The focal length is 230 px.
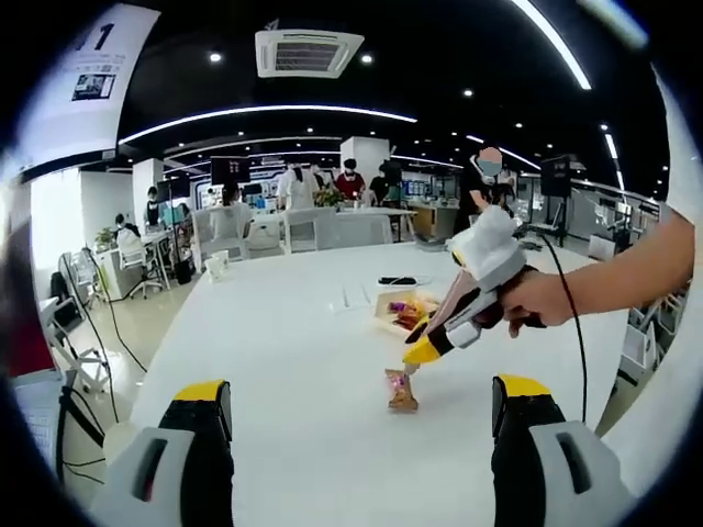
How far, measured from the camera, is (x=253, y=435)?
0.769 feet

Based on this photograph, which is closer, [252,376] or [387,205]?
[252,376]

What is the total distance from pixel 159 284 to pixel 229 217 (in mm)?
1926

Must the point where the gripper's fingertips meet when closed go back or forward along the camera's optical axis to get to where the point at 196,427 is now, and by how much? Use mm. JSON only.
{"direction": "back", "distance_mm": 71}

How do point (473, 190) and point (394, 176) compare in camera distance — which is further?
point (394, 176)

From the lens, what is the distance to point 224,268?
2.808 ft

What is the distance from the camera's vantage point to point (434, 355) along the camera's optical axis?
0.800ft

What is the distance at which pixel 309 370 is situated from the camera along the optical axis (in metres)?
0.372

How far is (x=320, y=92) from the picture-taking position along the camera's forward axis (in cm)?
302.8

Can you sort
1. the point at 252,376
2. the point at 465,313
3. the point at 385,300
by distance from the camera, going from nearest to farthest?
the point at 465,313
the point at 252,376
the point at 385,300

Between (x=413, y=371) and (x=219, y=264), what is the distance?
79.5 cm

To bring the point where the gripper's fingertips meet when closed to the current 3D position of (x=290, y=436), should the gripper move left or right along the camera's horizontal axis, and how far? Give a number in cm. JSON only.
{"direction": "left", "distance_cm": 8.6}

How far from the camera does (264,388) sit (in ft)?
1.064

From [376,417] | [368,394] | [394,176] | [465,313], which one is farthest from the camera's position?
[394,176]

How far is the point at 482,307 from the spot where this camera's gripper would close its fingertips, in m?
0.161

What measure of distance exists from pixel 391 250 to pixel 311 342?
30.36 inches

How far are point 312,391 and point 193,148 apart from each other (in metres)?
6.473

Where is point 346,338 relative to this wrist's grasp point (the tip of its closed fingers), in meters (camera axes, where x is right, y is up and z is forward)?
(-0.020, -0.086, 0.341)

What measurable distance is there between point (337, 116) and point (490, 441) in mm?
5516

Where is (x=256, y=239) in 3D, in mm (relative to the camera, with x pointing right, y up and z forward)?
(-957, 311, 2041)

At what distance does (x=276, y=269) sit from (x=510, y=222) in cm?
84.1

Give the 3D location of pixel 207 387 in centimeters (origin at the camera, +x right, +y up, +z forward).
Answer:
(-7.2, -5.4, 8.4)

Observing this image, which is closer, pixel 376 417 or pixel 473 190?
pixel 376 417

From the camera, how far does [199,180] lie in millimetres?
4823

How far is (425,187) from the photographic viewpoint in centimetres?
534.4

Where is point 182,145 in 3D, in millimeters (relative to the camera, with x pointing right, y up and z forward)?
(-4188, 3053, 3745)

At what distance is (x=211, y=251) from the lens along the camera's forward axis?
1.819 meters
